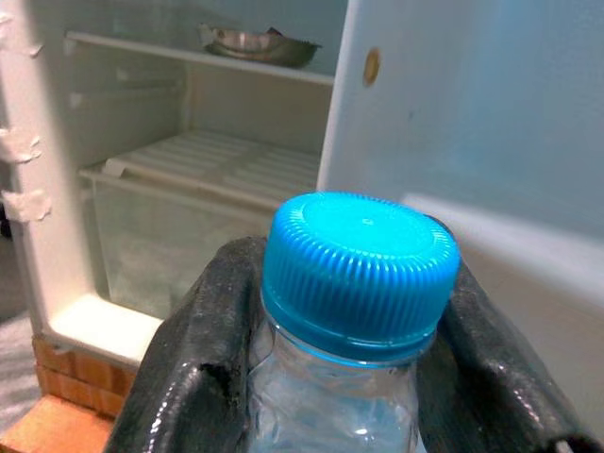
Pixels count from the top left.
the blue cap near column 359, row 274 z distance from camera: 6 centimetres
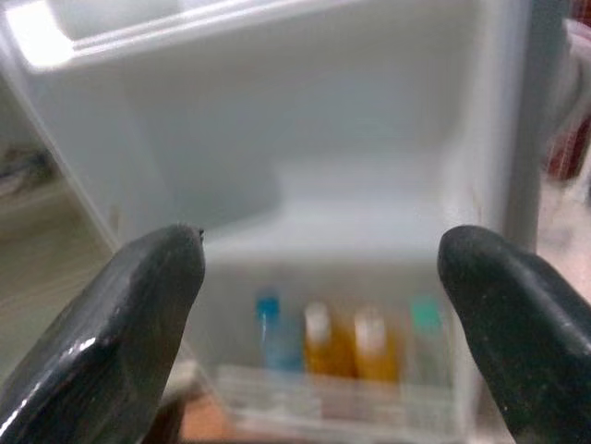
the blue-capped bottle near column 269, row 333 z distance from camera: 45 centimetres
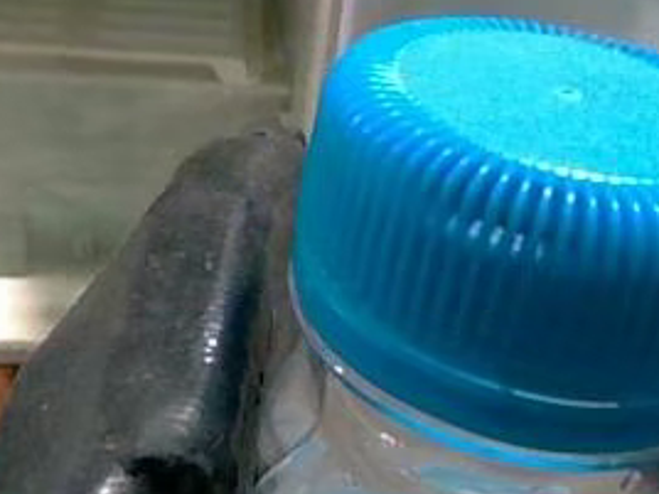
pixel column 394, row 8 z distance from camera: 59 centimetres
